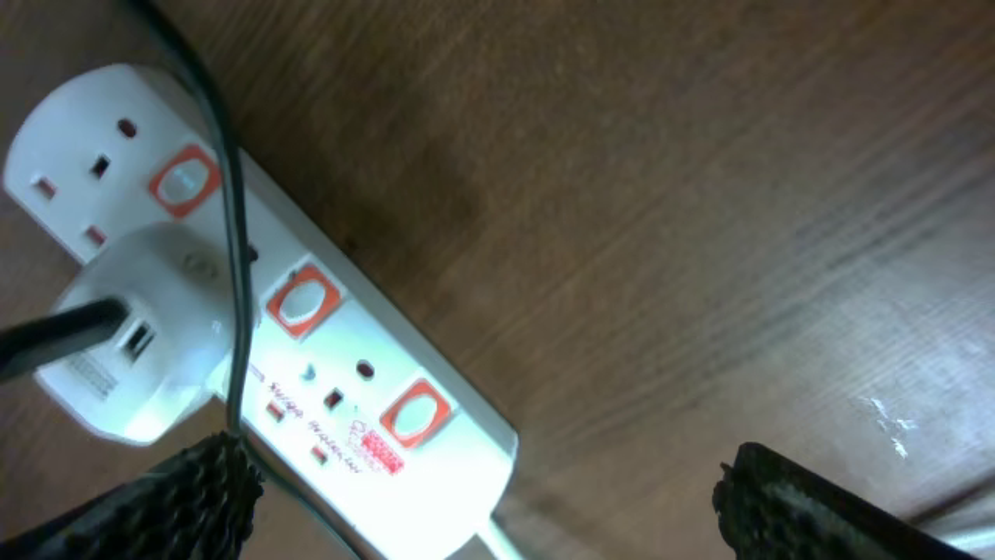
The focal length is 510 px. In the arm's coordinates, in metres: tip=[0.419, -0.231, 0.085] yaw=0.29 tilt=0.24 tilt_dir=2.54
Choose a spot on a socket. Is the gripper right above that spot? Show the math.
Socket: pixel (336, 366)
Where the gripper would land: (533, 310)
Error right in the image ≈ -0.065 m
Error up in the image ≈ -0.015 m
Image right, in the arm's axes = (cos(yaw), sin(yaw)) = (cos(0.29), sin(0.29)) = (0.958, 0.286)
Image up, in the arm's axes = (-sin(yaw), cos(yaw)) = (-0.286, 0.958)
Move = error right × image right + error up × image up = -0.065 × (0.958, 0.286) + (-0.015) × (-0.286, 0.958) = (-0.058, -0.033) m
Target = tip + move = (0.419, -0.231) + (-0.058, -0.033) = (0.361, -0.264) m
Distance to move = √((-0.058)² + (-0.033)²) = 0.067 m
Lined up (within 0.02 m)? 0.067 ≥ 0.02, so no
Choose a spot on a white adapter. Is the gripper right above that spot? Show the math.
White adapter: pixel (140, 336)
Where the gripper would land: (533, 310)
Error right in the image ≈ -0.107 m
Error up in the image ≈ 0.007 m (measured parallel to the ground, though from here the point appears below the landing spot)
Image right, in the arm's axes = (cos(yaw), sin(yaw)) = (cos(0.29), sin(0.29)) = (0.958, 0.286)
Image up, in the arm's axes = (-sin(yaw), cos(yaw)) = (-0.286, 0.958)
Move = error right × image right + error up × image up = -0.107 × (0.958, 0.286) + 0.007 × (-0.286, 0.958) = (-0.105, -0.024) m
Target = tip + move = (0.419, -0.231) + (-0.105, -0.024) = (0.314, -0.255) m
Distance to move = √((-0.105)² + (-0.024)²) = 0.108 m
Lined up (within 0.02 m)? 0.108 ≥ 0.02, so no
